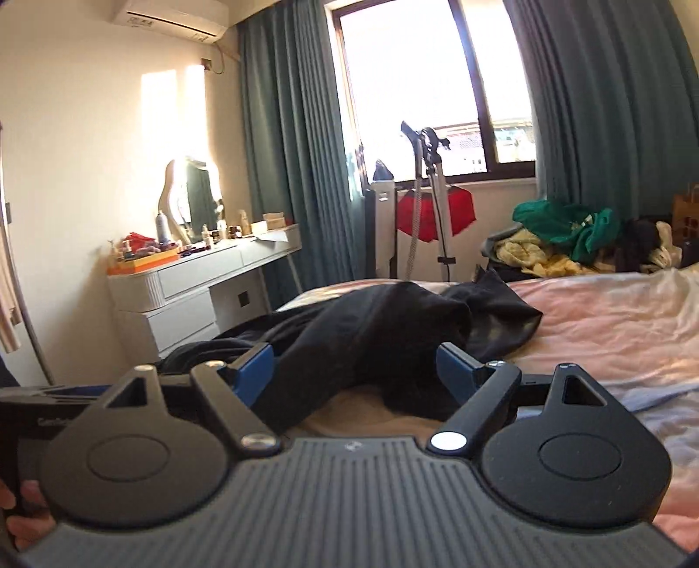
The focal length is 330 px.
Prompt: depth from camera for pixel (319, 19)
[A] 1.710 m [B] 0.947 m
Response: A

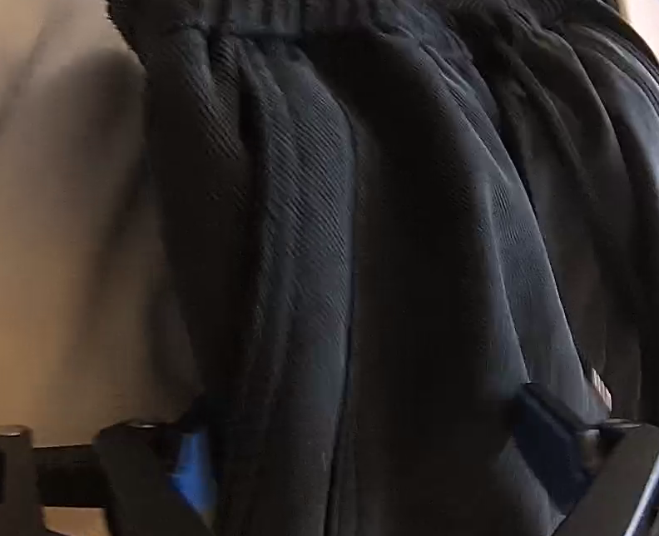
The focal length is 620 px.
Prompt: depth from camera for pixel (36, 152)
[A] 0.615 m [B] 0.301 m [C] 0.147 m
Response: C

